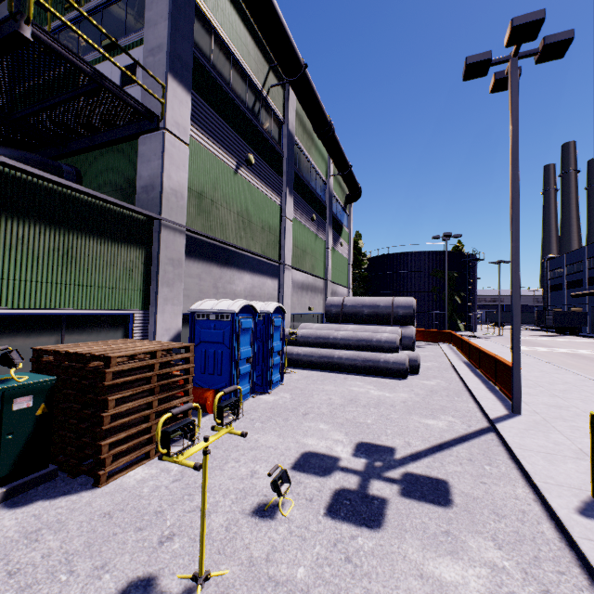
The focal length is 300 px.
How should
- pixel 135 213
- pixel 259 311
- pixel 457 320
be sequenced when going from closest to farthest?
pixel 135 213, pixel 259 311, pixel 457 320

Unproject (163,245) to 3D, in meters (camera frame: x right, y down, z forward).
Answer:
(-3.62, -1.40, 8.08)

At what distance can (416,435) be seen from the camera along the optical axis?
21.7 ft

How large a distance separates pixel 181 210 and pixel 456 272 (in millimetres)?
45468

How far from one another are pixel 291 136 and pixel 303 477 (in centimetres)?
1626

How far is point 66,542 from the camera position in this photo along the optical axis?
11.2ft

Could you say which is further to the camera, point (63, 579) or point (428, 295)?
point (428, 295)

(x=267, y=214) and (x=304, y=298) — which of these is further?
(x=304, y=298)

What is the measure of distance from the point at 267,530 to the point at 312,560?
2.21 feet

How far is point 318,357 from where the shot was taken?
1362 cm

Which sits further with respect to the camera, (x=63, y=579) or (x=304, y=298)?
(x=304, y=298)

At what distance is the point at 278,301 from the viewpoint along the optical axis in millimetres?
15273

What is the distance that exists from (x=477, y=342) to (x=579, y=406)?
2066cm

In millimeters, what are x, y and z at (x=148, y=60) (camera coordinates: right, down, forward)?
(-4202, -6704, 8430)

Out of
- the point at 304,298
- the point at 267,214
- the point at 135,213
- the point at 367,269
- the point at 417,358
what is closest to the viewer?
the point at 135,213

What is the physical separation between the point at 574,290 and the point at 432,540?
71478 millimetres

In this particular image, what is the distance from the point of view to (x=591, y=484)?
429cm

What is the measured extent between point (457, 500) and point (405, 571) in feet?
5.59

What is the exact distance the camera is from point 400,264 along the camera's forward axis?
46531 mm

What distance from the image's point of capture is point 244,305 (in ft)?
28.7

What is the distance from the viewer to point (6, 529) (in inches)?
141

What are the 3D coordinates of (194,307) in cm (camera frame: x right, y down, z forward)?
(-295, 31, 853)

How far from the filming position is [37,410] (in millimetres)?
4461
